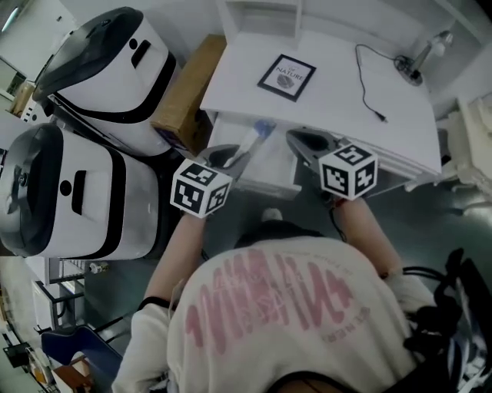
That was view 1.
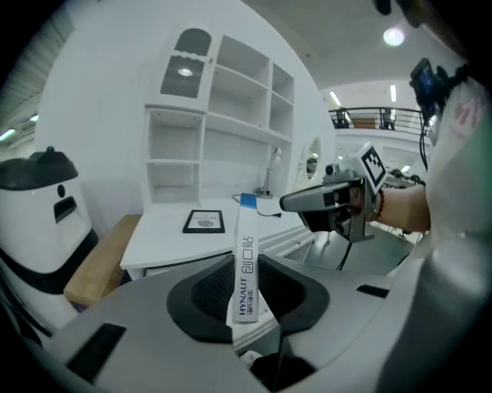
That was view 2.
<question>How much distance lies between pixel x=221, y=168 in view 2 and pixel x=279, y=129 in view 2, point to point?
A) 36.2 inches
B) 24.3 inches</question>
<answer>B)</answer>
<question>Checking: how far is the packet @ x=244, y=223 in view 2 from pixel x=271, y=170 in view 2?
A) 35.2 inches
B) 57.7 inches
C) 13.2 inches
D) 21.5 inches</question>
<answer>A)</answer>
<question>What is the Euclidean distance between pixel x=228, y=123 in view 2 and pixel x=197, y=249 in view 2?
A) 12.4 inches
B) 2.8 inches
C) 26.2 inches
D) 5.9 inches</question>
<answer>C)</answer>
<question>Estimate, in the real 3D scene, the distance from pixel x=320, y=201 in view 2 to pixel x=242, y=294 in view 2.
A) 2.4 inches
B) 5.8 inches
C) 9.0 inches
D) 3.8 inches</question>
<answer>B)</answer>
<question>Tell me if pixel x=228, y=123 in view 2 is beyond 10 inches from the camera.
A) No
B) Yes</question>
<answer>B)</answer>
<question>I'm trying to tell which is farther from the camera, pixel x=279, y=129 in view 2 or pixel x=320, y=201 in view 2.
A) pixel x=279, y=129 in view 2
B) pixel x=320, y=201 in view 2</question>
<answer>A)</answer>
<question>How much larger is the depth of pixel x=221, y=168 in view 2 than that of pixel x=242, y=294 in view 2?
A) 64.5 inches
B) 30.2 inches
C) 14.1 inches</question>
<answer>B)</answer>
